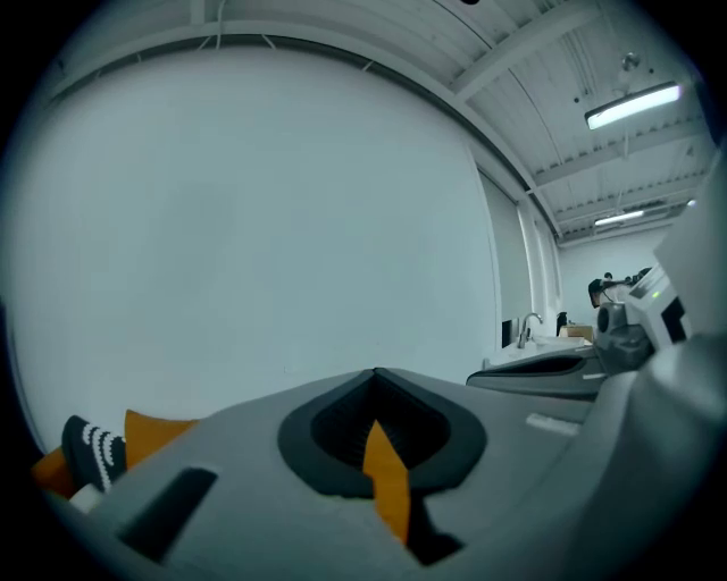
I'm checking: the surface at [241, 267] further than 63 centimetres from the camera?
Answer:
Nope
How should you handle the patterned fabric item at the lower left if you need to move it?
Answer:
Grip a fold of the fabric gently.
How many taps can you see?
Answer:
I can see one tap.
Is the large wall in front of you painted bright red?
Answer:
No, it's a pale colour.
